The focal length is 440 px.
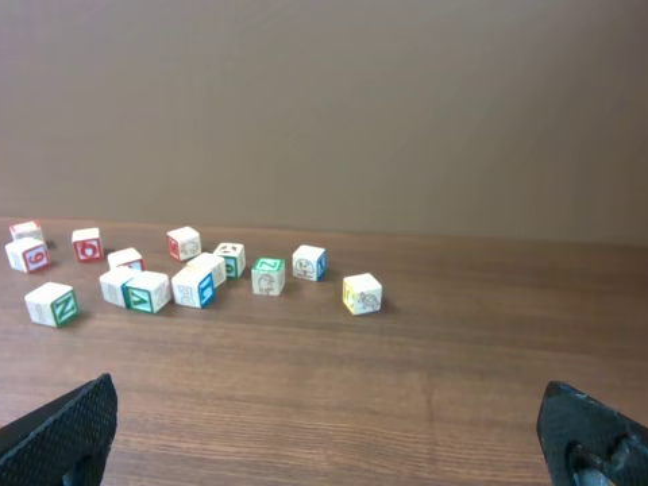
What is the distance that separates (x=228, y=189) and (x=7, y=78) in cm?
32.2

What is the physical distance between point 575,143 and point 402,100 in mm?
233

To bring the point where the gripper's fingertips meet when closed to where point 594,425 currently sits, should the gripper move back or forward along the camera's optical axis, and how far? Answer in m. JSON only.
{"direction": "back", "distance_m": 0.019}

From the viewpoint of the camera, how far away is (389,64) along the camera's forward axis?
0.538m

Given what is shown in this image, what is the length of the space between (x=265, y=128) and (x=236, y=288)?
223 mm

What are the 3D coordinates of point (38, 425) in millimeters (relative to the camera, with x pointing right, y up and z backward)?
(-47, -30, -71)

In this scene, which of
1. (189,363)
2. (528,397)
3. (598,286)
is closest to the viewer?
(528,397)

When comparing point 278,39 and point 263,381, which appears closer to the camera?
point 263,381

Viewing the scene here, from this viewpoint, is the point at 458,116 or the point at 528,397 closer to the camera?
the point at 528,397

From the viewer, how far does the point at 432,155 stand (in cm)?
58.3

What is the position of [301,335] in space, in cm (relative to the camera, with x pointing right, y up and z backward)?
(-2.1, -8.8, -41.8)

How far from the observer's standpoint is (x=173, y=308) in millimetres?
454

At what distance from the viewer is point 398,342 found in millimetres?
412

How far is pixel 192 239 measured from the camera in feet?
1.786

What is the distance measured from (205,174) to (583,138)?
507mm

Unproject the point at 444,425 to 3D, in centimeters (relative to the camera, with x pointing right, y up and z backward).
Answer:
(9.0, -13.6, -32.3)

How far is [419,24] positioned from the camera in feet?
1.692

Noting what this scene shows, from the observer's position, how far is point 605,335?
42.5cm

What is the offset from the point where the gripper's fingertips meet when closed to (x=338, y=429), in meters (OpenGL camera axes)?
(0.010, -0.101, -0.223)

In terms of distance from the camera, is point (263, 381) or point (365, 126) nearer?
point (263, 381)

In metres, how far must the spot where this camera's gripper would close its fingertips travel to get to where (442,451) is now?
0.249

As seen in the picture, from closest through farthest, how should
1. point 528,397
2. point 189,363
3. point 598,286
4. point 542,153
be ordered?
point 528,397
point 189,363
point 598,286
point 542,153

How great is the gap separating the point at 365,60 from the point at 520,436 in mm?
438

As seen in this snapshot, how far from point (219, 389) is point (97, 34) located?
47.1 cm

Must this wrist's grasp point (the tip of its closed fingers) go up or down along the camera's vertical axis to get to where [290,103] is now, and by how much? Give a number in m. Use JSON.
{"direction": "up", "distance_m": 0.215}

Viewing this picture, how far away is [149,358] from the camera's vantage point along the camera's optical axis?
384 mm

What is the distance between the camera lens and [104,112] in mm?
589
